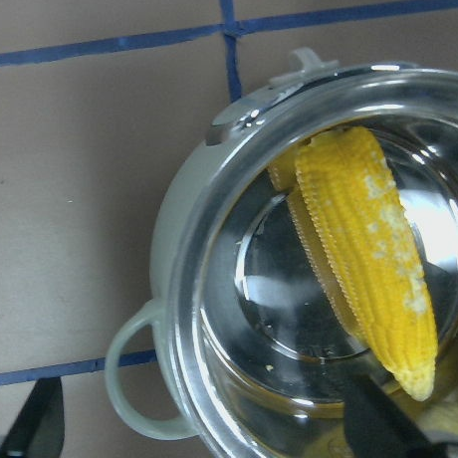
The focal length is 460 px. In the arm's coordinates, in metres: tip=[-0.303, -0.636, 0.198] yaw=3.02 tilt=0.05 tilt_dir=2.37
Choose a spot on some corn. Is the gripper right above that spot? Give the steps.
Corn: pixel (345, 183)
Going straight down, the gripper lands at: (182, 313)
Offset right in the image ≈ 0.100 m
Offset up in the image ≈ 0.063 m
Image right, in the arm's axes = (cos(yaw), sin(yaw)) = (cos(3.02), sin(3.02)) = (-0.993, 0.121)
Image up, in the arm's axes = (-sin(yaw), cos(yaw)) = (-0.121, -0.993)
Move = offset right * image right + offset up * image up = 0.100 * (-0.993, 0.121) + 0.063 * (-0.121, -0.993) = (-0.107, -0.050) m
Goal = tip + move = (-0.303, -0.636) + (-0.107, -0.050) = (-0.410, -0.686) m
Distance to move = sqrt((-0.107)^2 + (-0.050)^2) = 0.118 m
Lined up (within 0.02 m)? 0.118 >= 0.02, so no
